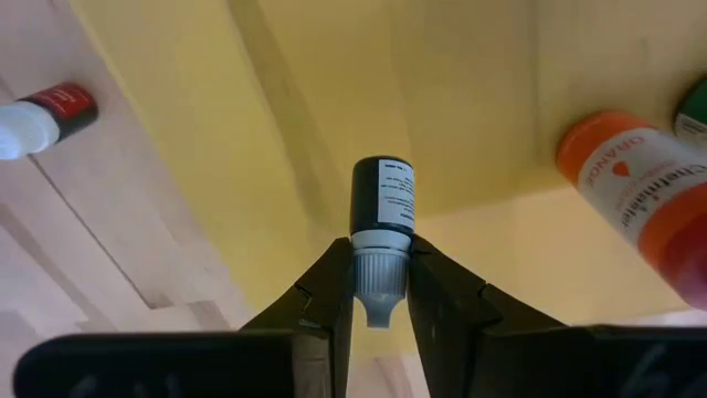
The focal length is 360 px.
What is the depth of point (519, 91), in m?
0.146
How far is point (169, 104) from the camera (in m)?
0.153
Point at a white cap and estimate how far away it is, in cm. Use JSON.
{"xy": [28, 125], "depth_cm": 12.4}
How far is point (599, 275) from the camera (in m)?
0.199
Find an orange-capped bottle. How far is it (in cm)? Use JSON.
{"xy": [634, 171], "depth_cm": 11.6}
